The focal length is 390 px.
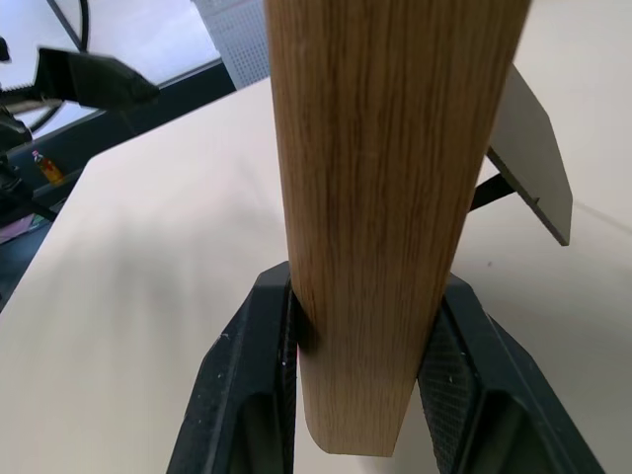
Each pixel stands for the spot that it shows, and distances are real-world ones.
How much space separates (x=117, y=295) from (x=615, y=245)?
29.6cm

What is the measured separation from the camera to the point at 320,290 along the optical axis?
68 millimetres

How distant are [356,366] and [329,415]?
2.5cm

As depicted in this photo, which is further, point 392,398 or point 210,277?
point 210,277

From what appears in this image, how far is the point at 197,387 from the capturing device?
61 millimetres

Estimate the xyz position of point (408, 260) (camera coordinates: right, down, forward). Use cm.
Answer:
(1.6, 0.4, 6.3)

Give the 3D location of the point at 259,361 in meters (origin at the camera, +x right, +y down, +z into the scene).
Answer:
(-0.008, 0.019, 0.060)

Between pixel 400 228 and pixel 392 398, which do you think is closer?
pixel 400 228

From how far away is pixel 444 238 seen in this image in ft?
0.201

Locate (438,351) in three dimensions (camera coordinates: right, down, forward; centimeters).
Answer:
(2.4, 2.1, 7.1)

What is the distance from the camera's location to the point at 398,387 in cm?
8.7

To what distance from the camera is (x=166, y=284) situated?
26.7 cm

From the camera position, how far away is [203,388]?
6.1 centimetres

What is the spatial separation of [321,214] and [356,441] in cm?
7.9

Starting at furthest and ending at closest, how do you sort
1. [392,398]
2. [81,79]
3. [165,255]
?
[165,255] > [81,79] > [392,398]

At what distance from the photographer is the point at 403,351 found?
0.077 metres

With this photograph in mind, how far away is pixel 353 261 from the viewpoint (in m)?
0.064

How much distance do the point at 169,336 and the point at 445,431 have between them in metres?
0.192

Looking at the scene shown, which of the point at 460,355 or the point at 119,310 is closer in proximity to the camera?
the point at 460,355

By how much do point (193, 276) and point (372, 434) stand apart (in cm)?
18.7

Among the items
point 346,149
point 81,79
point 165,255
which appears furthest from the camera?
point 165,255

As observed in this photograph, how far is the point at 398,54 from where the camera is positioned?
0.162 feet
